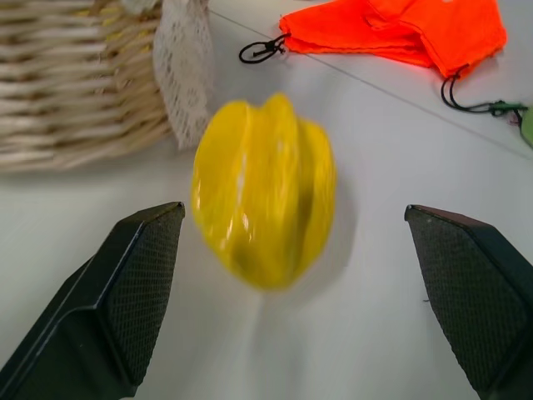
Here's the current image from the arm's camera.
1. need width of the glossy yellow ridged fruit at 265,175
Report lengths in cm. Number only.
6.9
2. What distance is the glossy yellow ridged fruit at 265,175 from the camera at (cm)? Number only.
14.4
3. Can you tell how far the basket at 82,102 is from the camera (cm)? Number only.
15.4
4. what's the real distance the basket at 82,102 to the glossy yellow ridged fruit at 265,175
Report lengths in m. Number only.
0.094
